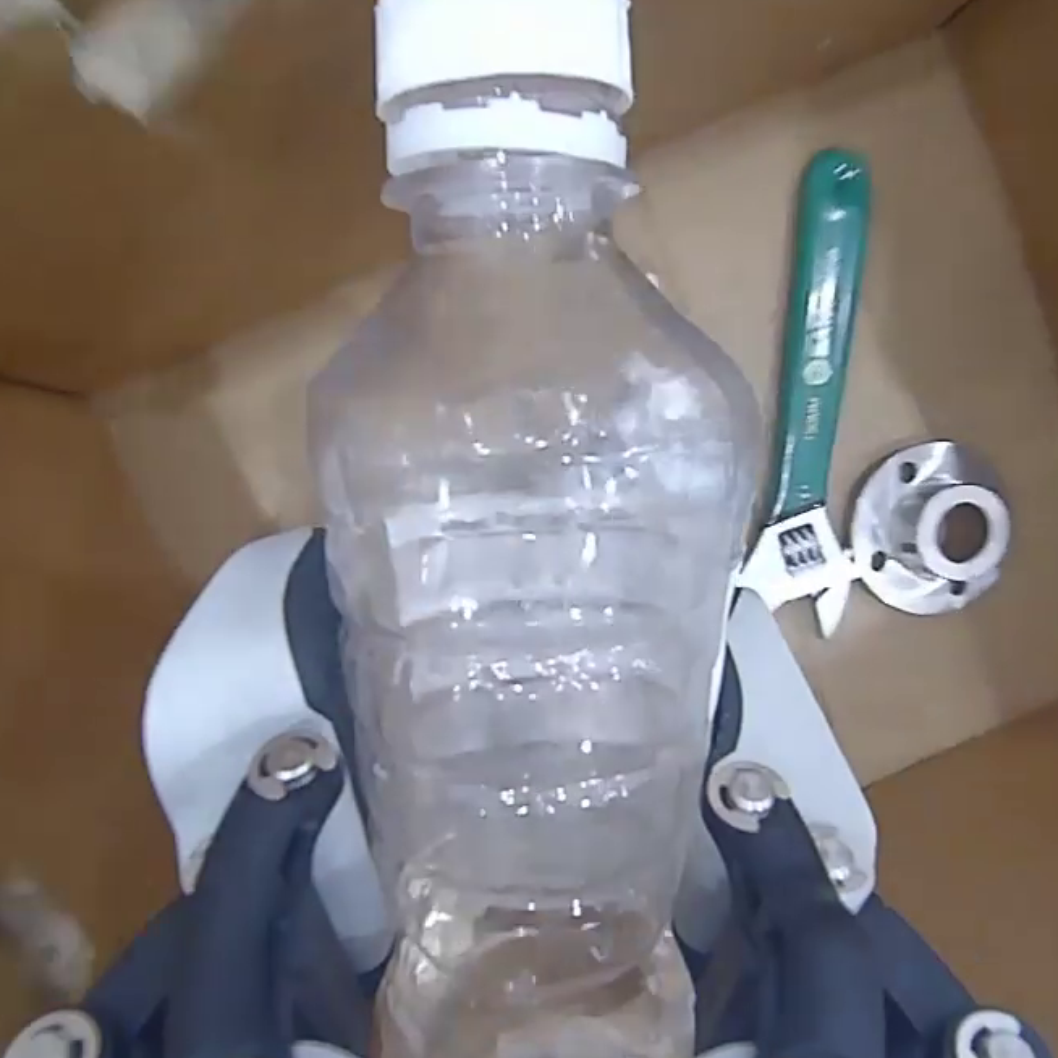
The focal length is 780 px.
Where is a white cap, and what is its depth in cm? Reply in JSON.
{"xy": [486, 10], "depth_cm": 8.2}
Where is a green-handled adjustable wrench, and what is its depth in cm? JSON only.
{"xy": [795, 562], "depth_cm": 26.7}
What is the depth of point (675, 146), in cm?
25.4
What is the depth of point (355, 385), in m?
0.091
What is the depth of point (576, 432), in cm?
8.3
